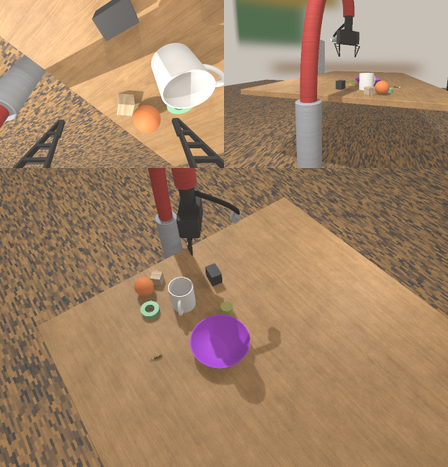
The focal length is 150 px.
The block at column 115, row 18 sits 22 centimeters from the camera.
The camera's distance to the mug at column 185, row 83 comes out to 30 centimeters.
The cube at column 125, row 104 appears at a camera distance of 34 centimeters.
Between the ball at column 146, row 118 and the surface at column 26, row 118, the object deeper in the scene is the surface at column 26, row 118.
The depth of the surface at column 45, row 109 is 134 centimeters.
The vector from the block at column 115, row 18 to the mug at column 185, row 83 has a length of 19 centimeters.
